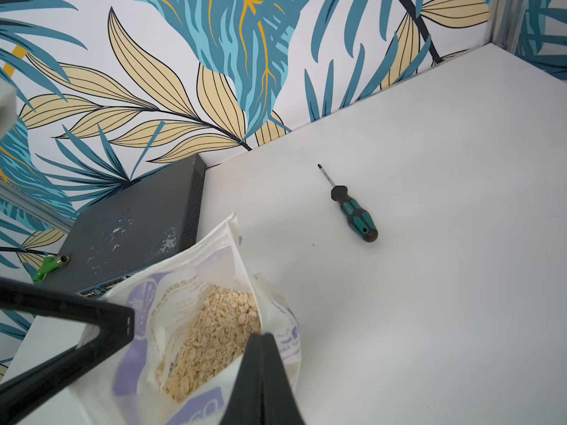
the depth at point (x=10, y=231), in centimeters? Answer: 59.5 centimeters
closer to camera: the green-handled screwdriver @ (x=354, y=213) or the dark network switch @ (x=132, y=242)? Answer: The green-handled screwdriver
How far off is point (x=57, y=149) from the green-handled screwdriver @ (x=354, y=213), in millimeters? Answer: 717 millimeters
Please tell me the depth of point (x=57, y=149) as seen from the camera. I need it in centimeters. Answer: 54.7 centimeters
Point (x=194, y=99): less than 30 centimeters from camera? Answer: No
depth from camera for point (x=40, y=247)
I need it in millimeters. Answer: 654 millimeters
